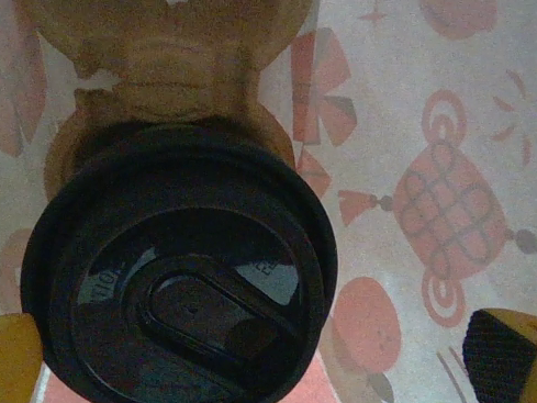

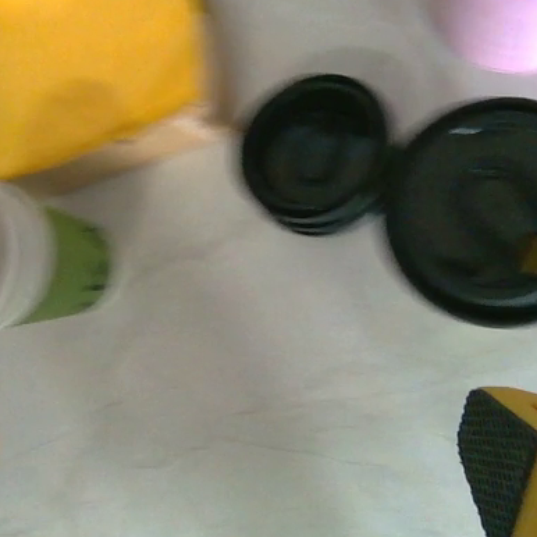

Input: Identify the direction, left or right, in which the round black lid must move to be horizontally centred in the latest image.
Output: left
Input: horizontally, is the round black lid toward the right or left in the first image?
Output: left
